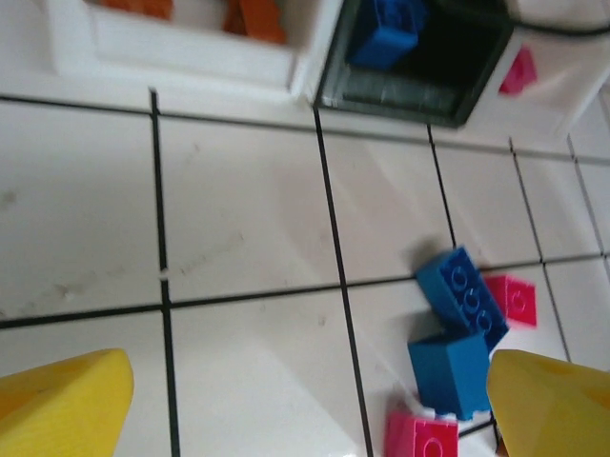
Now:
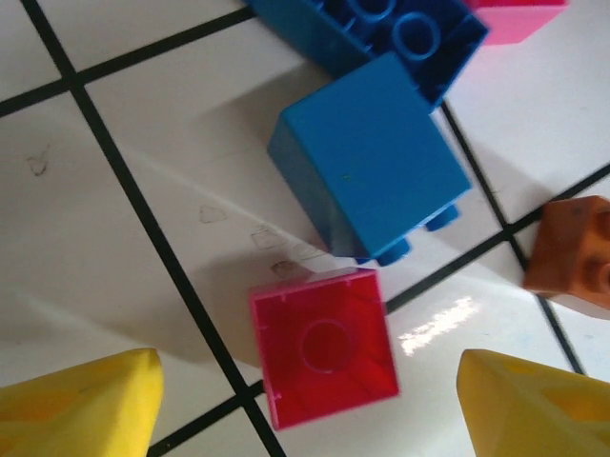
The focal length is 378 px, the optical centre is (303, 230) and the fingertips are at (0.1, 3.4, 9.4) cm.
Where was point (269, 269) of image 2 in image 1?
[396, 405]
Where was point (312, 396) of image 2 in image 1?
out of view
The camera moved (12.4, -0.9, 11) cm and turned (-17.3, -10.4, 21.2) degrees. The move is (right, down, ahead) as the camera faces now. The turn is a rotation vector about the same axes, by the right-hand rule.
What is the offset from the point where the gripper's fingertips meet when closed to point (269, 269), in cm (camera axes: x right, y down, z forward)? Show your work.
In image 1: (396, 405)
Lens distortion: small
With the camera's turn undone = (396, 405) rotated by (17.3, 10.4, -21.2) degrees = (500, 233)
Disparity in x = 500 - 269 = 231 px
Pixels from centre = 500 - 303 = 197 px
Depth = (focal length * move right - pixels from centre * move ahead) / disparity = (378 * 12.4 - 197 * 11) / 231 = (4687.2 - 2167) / 231 = 2520.2 / 231 = 10.9 cm
Right of the camera = (x - centre x) * depth / focal length = (269 - 303) * 10.9 / 378 = -1.0 cm
Down from the camera = (y - centre y) * depth / focal length = (269 - 230) * 10.9 / 378 = 1.1 cm
From the fingertips = (right, down, depth) - fingertips = (-1.0, 1.1, 10.9) - (0.1, 3.4, 9.4) = (-1.1, -2.3, 1.5) cm
Between the fingers? no
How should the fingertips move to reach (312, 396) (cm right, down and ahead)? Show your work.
In image 1: out of view, so can't triangulate
Depth ≈ 8.9 cm
Right of the camera = (x - centre x) * depth / focal length = (312 - 303) * 8.9 / 378 = 0.2 cm
Down from the camera = (y - centre y) * depth / focal length = (396 - 230) * 8.9 / 378 = 3.9 cm
From the fingertips = (right, down, depth) - fingertips = (0.2, 3.9, 8.9) - (0.1, 3.4, 9.4) = (0.1, 0.5, -0.5) cm
Between the fingers? yes
